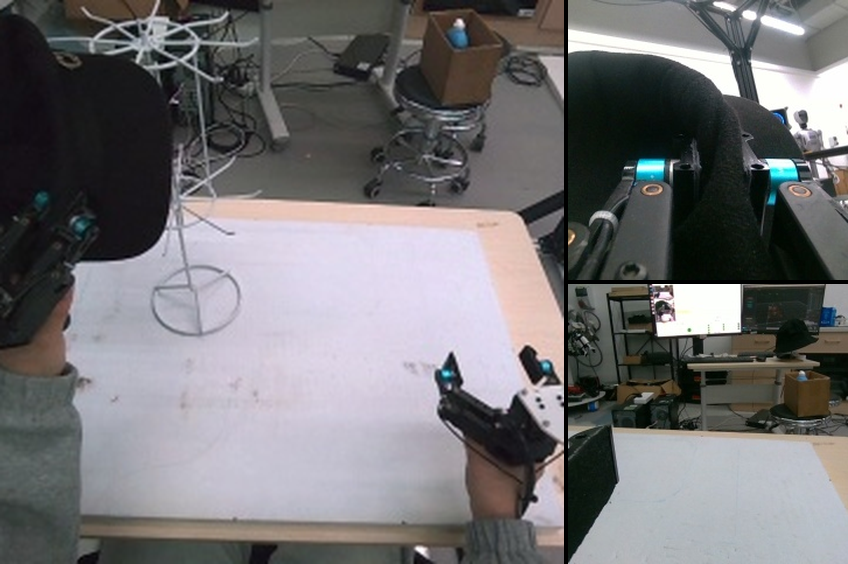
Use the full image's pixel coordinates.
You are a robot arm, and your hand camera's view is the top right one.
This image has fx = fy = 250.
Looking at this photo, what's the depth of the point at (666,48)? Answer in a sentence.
The depth is 3.45m.
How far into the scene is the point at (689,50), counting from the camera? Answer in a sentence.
The point at (689,50) sits about 3.65m away.
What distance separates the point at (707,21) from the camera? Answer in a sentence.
It's about 1.48m away.
